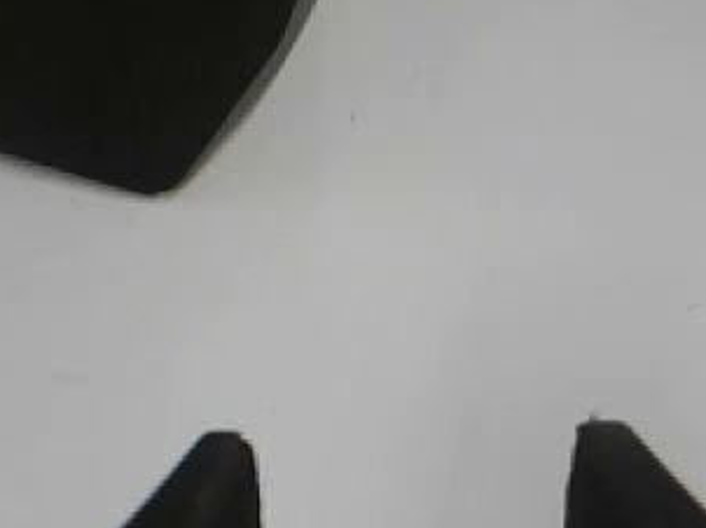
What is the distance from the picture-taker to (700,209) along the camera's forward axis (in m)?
0.416

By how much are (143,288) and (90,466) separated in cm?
6.8

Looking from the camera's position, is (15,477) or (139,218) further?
(139,218)

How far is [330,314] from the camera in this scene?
0.398 meters

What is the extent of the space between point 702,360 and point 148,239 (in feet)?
0.656

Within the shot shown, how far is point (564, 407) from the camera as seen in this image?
1.219ft

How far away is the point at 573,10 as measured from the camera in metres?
0.480

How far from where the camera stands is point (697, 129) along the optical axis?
1.438ft

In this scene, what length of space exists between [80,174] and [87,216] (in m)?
0.018

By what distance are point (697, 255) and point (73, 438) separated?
0.223 meters

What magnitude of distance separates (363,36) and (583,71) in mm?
91

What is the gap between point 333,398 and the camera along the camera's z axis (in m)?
0.379

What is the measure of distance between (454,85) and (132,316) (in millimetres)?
157

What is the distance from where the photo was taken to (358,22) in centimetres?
48.0

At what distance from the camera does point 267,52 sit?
18.15 inches

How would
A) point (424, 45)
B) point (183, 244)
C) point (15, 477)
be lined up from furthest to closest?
point (424, 45) > point (183, 244) > point (15, 477)

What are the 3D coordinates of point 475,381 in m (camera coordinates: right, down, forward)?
(0.041, 0.039, 0.379)

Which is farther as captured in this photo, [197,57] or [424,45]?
[424,45]

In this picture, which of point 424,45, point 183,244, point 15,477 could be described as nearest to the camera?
point 15,477

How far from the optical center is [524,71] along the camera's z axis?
46.0 cm

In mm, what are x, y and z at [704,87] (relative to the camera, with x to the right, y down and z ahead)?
(140, -71, 451)

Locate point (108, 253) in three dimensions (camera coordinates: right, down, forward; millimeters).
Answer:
(-87, -4, 417)

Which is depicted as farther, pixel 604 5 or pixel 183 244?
pixel 604 5
